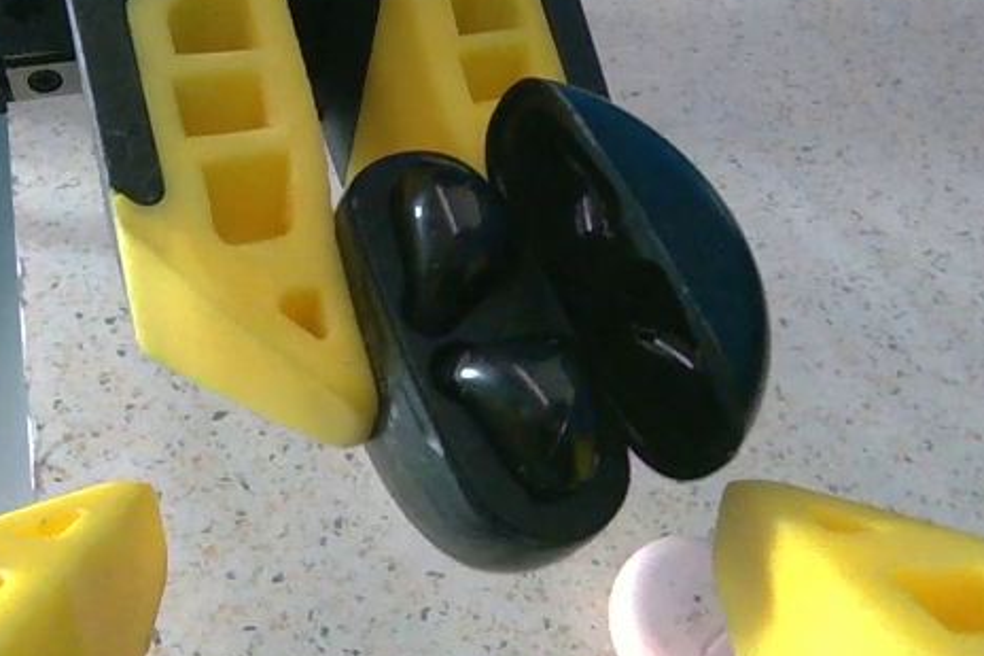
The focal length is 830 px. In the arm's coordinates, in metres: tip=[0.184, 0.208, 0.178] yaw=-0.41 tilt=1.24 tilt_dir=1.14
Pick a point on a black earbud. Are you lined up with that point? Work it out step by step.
Black earbud: at (522, 387)
Going straight down, the gripper lands at: (437, 523)
Error right in the picture ≈ 0.008 m
Error up in the picture ≈ 0.006 m
Picture right, in the arm's axes = (cos(yaw), sin(yaw)) = (cos(-0.41), sin(-0.41)) = (0.917, -0.399)
Picture up, in the arm's axes = (-sin(yaw), cos(yaw)) = (0.399, 0.917)
Move = error right × picture right + error up × picture up = 0.008 × (0.917, -0.399) + 0.006 × (0.399, 0.917) = (0.010, 0.002) m
Goal = tip + move = (0.184, 0.208) + (0.010, 0.002) = (0.194, 0.210) m
Length of the move = √(0.010² + 0.002²) = 0.010 m
Lined up (within 0.02 m)? 0.010 < 0.02, so yes
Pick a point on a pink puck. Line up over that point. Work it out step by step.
Pink puck: at (669, 631)
Going straight down, the gripper lands at: (437, 523)
Error right in the picture ≈ 0.070 m
Error up in the picture ≈ 0.038 m (measured in the arm's xy plane; from this camera angle, the point appears below the landing spot)
Picture right, in the arm's axes = (cos(yaw), sin(yaw)) = (cos(-0.41), sin(-0.41)) = (0.917, -0.399)
Picture up, in the arm's axes = (-sin(yaw), cos(yaw)) = (0.399, 0.917)
Move = error right × picture right + error up × picture up = 0.070 × (0.917, -0.399) + 0.038 × (0.399, 0.917) = (0.079, 0.007) m
Goal = tip + move = (0.184, 0.208) + (0.079, 0.007) = (0.263, 0.215) m
Length of the move = √(0.079² + 0.007²) = 0.079 m
Lined up to begin with (within 0.02 m)? 0.079 ≥ 0.02, so no
